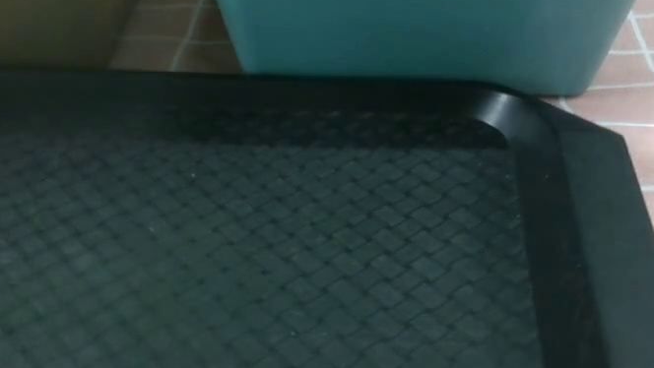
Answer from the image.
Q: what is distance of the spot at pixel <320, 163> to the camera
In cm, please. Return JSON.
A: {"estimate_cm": 38.6}
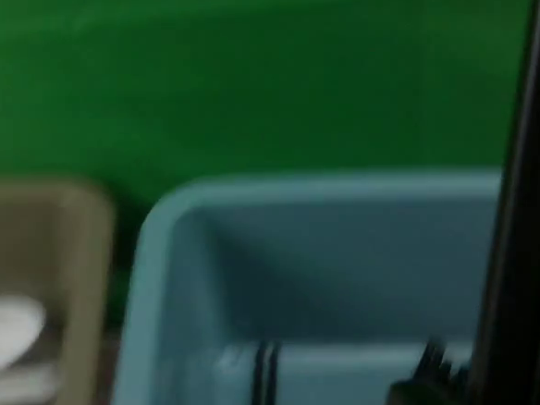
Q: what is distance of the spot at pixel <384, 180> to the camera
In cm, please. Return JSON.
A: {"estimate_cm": 38.9}
